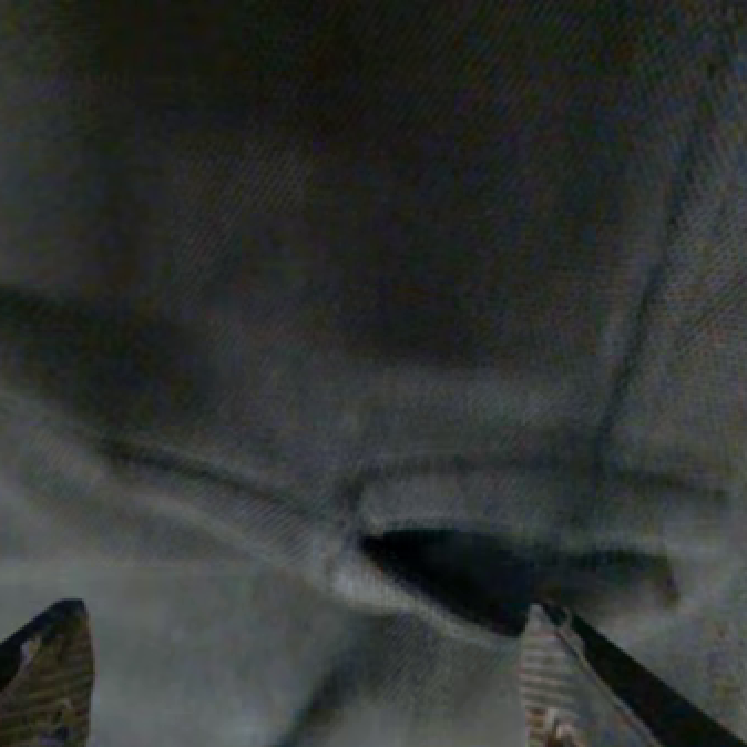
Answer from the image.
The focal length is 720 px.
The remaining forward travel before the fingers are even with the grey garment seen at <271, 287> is 3.2 centimeters.
